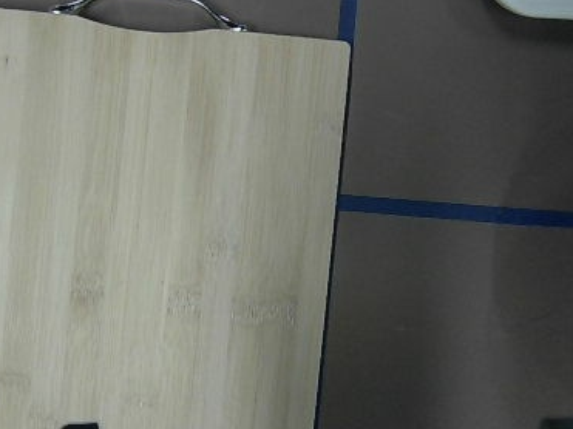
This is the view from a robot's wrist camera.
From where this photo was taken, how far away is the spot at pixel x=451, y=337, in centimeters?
43.7
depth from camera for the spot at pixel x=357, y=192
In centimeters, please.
42.6
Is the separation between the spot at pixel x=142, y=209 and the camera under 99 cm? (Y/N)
Y.
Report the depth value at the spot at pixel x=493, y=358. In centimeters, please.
43.9
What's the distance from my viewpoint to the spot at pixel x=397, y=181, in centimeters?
42.6
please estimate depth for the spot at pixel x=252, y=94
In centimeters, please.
41.2
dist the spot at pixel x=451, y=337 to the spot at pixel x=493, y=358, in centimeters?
2.8
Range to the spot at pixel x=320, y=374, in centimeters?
43.7
